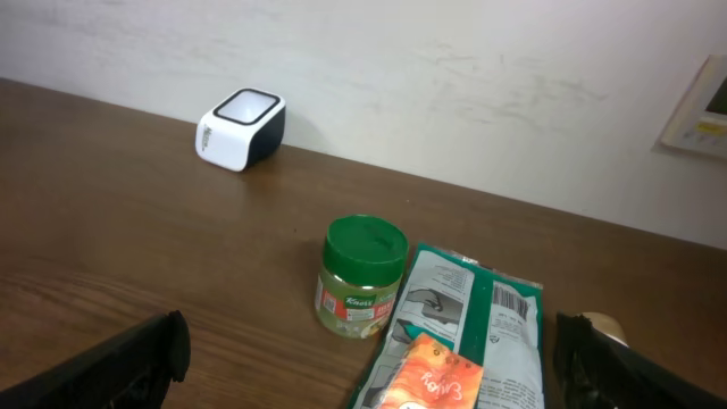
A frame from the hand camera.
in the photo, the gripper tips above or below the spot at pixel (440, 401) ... above
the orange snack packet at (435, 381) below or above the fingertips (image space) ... below
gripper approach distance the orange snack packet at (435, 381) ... 10 centimeters
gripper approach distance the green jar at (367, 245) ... 17 centimeters
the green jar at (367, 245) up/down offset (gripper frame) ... down by 7 centimeters
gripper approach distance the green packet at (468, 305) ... 20 centimeters
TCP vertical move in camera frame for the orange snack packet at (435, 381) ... down
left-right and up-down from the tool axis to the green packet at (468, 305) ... right by 10 centimeters, down by 15 centimeters
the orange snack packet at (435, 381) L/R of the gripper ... right
